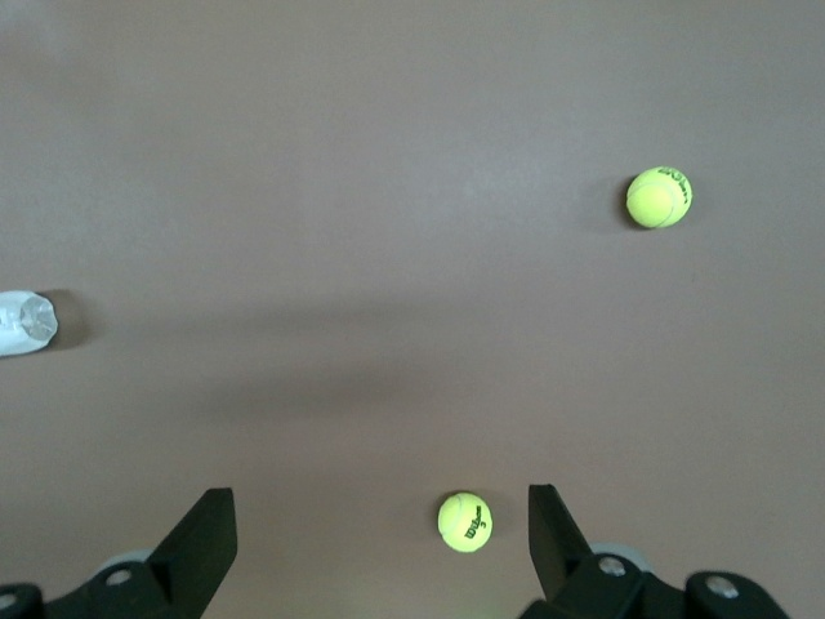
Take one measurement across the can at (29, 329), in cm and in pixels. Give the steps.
Actual span ≈ 7.4 cm
Opposite edges: (29, 290), (29, 352)
Span in the image = 352 − 290 = 62 px
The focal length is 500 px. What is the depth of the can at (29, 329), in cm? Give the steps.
Depth = focal length × actual span ÷ span in the image = 500 × 7.4 ÷ 62 = 59.7 cm
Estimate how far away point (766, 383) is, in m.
0.627
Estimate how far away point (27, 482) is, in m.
0.670
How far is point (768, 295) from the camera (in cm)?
60.9
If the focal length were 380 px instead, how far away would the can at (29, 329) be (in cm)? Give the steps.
Depth = focal length × actual span ÷ span in the image = 380 × 7.4 ÷ 62 = 45.4 cm
